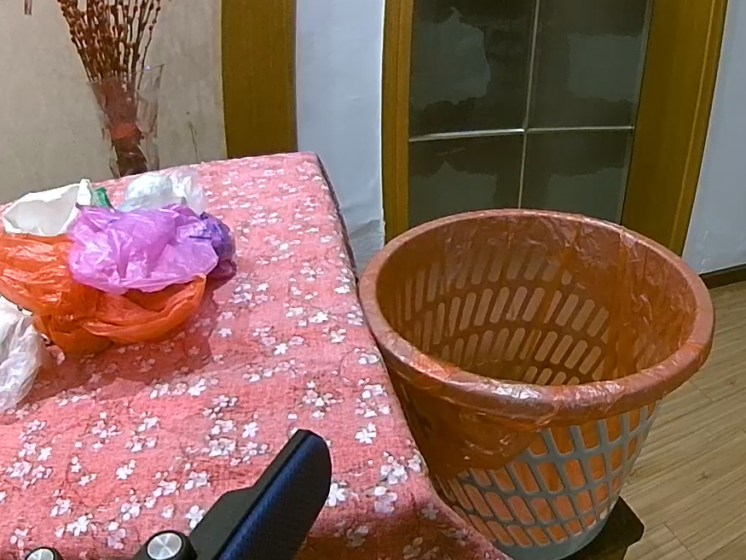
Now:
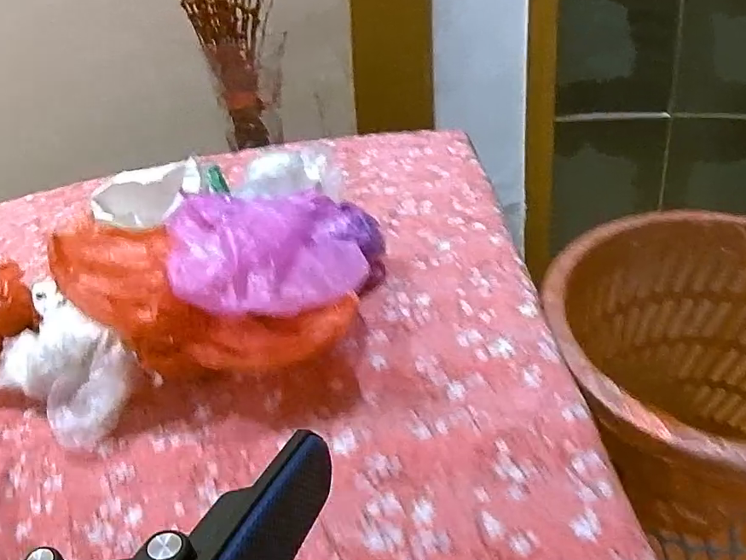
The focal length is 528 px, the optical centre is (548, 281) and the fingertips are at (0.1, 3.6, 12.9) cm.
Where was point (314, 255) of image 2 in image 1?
[176, 251]
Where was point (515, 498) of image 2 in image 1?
[316, 418]
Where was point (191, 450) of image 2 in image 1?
[87, 404]
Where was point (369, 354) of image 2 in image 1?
[219, 328]
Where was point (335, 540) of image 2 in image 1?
[188, 453]
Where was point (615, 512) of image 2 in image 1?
[390, 426]
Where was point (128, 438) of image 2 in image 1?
[39, 402]
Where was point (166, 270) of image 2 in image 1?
[68, 263]
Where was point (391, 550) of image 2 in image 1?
[226, 456]
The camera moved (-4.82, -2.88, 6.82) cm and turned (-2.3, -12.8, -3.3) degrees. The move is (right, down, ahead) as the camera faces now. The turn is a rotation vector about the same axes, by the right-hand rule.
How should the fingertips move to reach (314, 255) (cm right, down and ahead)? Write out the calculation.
In image 1: (176, 251)
Lens distortion: too large to triangulate
Depth ≈ 24.3 cm
Right of the camera ≈ -11.6 cm
Down from the camera ≈ -1.3 cm
From the fingertips = (right, down, depth) − fingertips = (-11.6, -1.3, 24.3) − (0.1, 3.6, 12.9) = (-11.7, -4.9, 11.4) cm
Would the fingertips close on that exact spot? no
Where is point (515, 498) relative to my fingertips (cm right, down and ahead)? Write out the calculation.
In image 1: (316, 418)
Lens distortion: significant, but it mostly cancels in the depth
Corrected for the turn = (316, 418) rotated by (2.3, 12.8, 3.3) degrees = (441, 378)
Shift in y = 378 − 498 = -120 px
Pixels from centre = 378 − 281 = 97 px
Depth = (focal length × move down − pixels from centre × move ahead) / shift = (528 × (-2.88) − 97 × 6.82) / (-120) = (-1520.64 − 661.54) / (-120) = -2182.18 / (-120) = 18.2 cm
Right of the camera ≈ -1.2 cm
Down from the camera ≈ 8.0 cm
From the fingertips = (right, down, depth) − fingertips = (-1.2, 8.0, 18.2) − (0.1, 3.6, 12.9) = (-1.3, 4.4, 5.3) cm
Would the fingertips close on that exact spot? no
